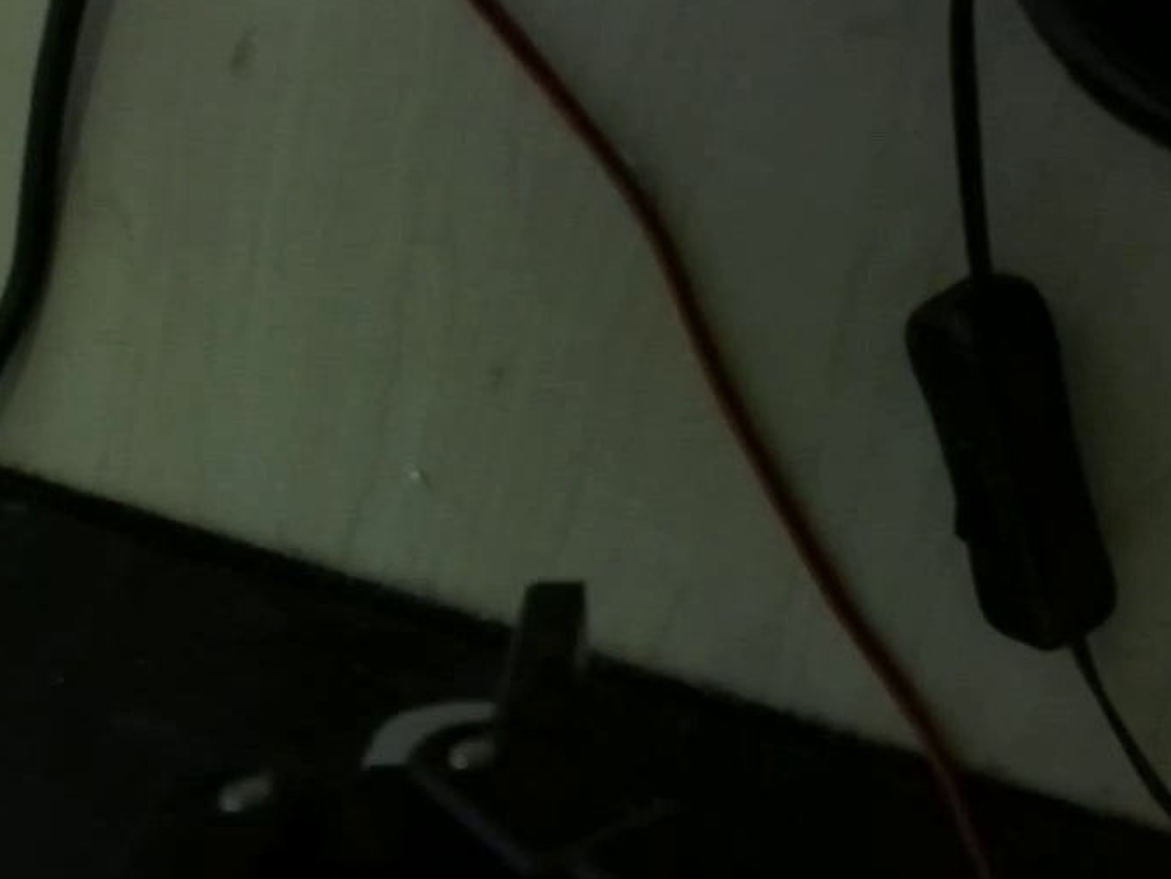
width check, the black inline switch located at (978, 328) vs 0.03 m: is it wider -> No
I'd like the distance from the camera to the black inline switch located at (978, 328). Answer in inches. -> 7.3 in
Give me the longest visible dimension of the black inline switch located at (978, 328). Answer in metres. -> 0.060 m
